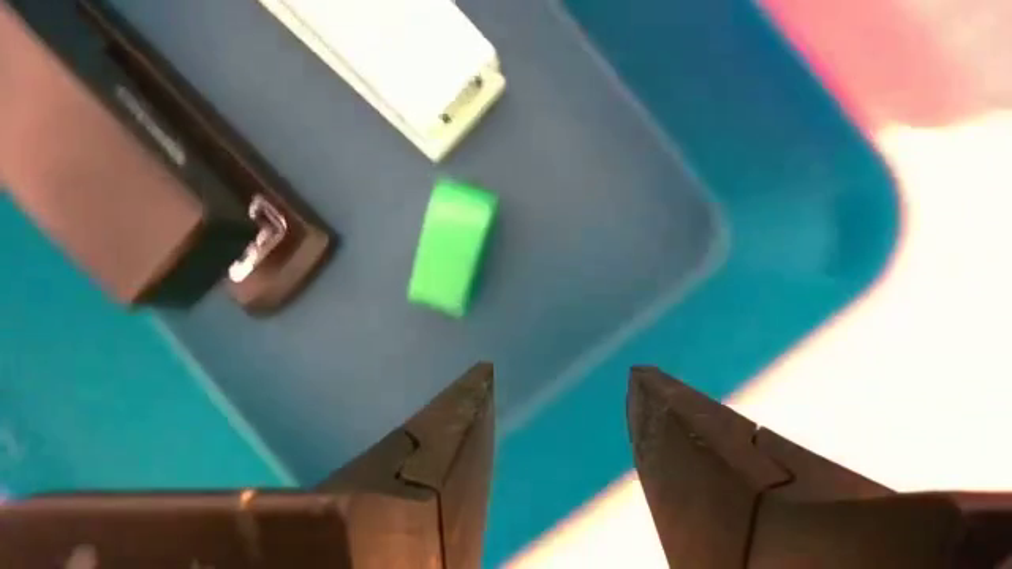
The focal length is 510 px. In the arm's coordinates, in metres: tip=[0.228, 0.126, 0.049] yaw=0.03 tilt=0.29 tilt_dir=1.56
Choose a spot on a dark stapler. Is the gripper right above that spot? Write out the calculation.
Dark stapler: at (151, 190)
Going straight down, the gripper lands at: (539, 339)
Error right in the image ≈ -0.090 m
Error up in the image ≈ 0.042 m
Image right, in the arm's axes = (cos(yaw), sin(yaw)) = (cos(0.03), sin(0.03)) = (1.000, 0.030)
Image up, in the arm's axes = (-sin(yaw), cos(yaw)) = (-0.030, 1.000)
Move = error right × image right + error up × image up = -0.090 × (1.000, 0.030) + 0.042 × (-0.030, 1.000) = (-0.091, 0.039) m
Target = tip + move = (0.228, 0.126) + (-0.091, 0.039) = (0.137, 0.165) m
Distance to move = √((-0.091)² + 0.039²) = 0.099 m
Lined up (within 0.02 m)? 0.099 ≥ 0.02, so no
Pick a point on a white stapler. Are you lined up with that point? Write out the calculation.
White stapler: at (396, 64)
Going straight down, the gripper lands at: (539, 339)
Error right in the image ≈ -0.038 m
Error up in the image ≈ 0.075 m
Image right, in the arm's axes = (cos(yaw), sin(yaw)) = (cos(0.03), sin(0.03)) = (1.000, 0.030)
Image up, in the arm's axes = (-sin(yaw), cos(yaw)) = (-0.030, 1.000)
Move = error right × image right + error up × image up = -0.038 × (1.000, 0.030) + 0.075 × (-0.030, 1.000) = (-0.040, 0.074) m
Target = tip + move = (0.228, 0.126) + (-0.040, 0.074) = (0.188, 0.200) m
Distance to move = √((-0.040)² + 0.074²) = 0.084 m
Lined up (within 0.02 m)? 0.084 ≥ 0.02, so no
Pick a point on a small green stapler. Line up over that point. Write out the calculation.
Small green stapler: at (451, 247)
Going straight down, the gripper lands at: (539, 339)
Error right in the image ≈ -0.026 m
Error up in the image ≈ 0.030 m
Image right, in the arm's axes = (cos(yaw), sin(yaw)) = (cos(0.03), sin(0.03)) = (1.000, 0.030)
Image up, in the arm's axes = (-sin(yaw), cos(yaw)) = (-0.030, 1.000)
Move = error right × image right + error up × image up = -0.026 × (1.000, 0.030) + 0.030 × (-0.030, 1.000) = (-0.027, 0.029) m
Target = tip + move = (0.228, 0.126) + (-0.027, 0.029) = (0.201, 0.155) m
Distance to move = √((-0.027)² + 0.029²) = 0.040 m
Lined up to begin with (within 0.02 m)? 0.040 ≥ 0.02, so no
